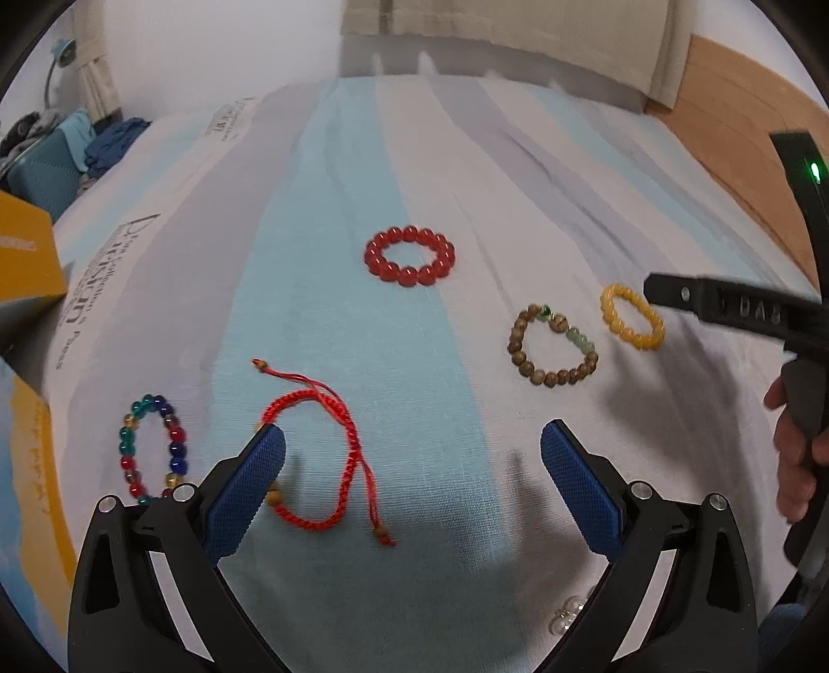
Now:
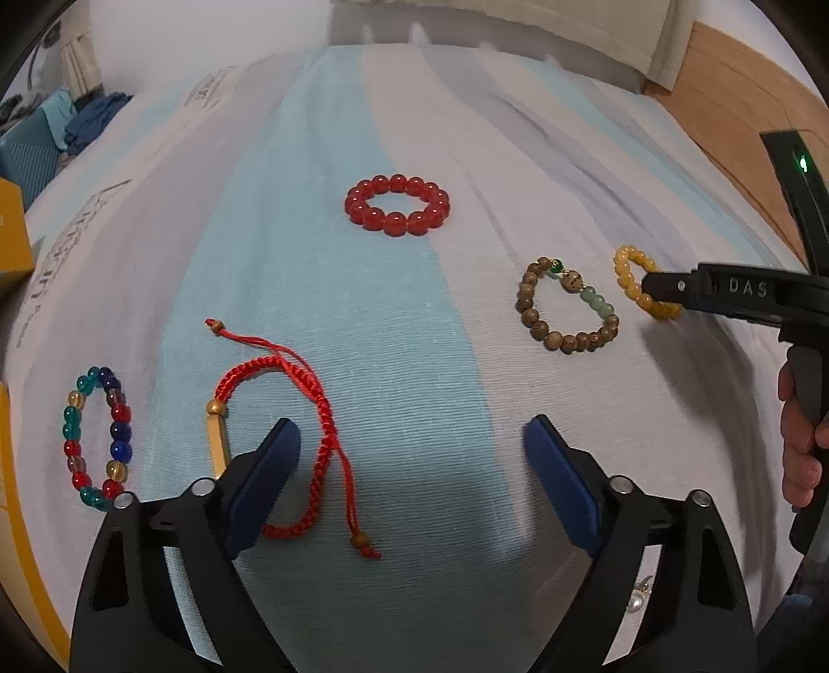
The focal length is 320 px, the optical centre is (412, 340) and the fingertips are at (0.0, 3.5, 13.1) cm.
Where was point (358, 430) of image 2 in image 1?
[381, 447]
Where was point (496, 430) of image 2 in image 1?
[490, 451]
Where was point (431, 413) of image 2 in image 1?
[438, 437]
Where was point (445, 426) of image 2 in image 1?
[450, 446]
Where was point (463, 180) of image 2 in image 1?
[468, 229]
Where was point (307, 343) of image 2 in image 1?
[339, 380]
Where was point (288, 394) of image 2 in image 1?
[321, 419]
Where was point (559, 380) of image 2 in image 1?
[543, 410]
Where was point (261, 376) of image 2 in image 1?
[300, 405]
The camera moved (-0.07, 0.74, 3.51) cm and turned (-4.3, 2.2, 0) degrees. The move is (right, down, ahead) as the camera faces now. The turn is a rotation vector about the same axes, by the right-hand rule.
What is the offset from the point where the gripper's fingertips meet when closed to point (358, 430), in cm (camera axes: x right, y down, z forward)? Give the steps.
Match in image 1: (381, 447)
Lens distortion: small
With the camera's turn undone = (381, 447) rotated by (4.3, -2.2, 0) degrees = (369, 421)
Shift in x = 369 − 358 = 11 px
Pixels from centre = 369 − 412 = -43 px
Depth = (focal length × move right − pixels from centre × move ahead) / shift = (320 × (-0.07) − (-43) × 3.51) / 11 = (-22.4 − (-150.93)) / 11 = 128.53 / 11 = 11.7 cm
Right of the camera = (x − centre x) × depth / focal length = (358 − 412) × 11.7 / 320 = -2.0 cm
Down from the camera = (y − centre y) × depth / focal length = (430 − 340) × 11.7 / 320 = 3.3 cm
Offset = (right, down, depth) − fingertips = (-2.0, 3.3, 11.7) − (0.0, 3.5, 13.1) = (-2.0, -0.2, -1.4) cm
Would the fingertips close on that exact spot? maybe
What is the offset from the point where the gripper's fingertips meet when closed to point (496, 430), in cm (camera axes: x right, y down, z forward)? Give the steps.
Match in image 1: (490, 451)
Lens distortion: small
With the camera's turn undone = (490, 451) rotated by (4.3, -2.2, 0) degrees = (475, 424)
Shift in x = 475 − 496 = -21 px
Pixels from centre = 475 − 412 = 63 px
Depth = (focal length × move right − pixels from centre × move ahead) / shift = (320 × (-0.07) − 63 × 3.51) / (-21) = (-22.4 − 221.13) / (-21) = -243.53 / (-21) = 11.6 cm
Right of the camera ≈ 3.2 cm
Down from the camera ≈ 3.5 cm
Offset = (right, down, depth) − fingertips = (3.2, 3.5, 11.6) − (0.0, 3.5, 13.1) = (3.2, 0.0, -1.5) cm
Would the fingertips close on that exact spot? maybe
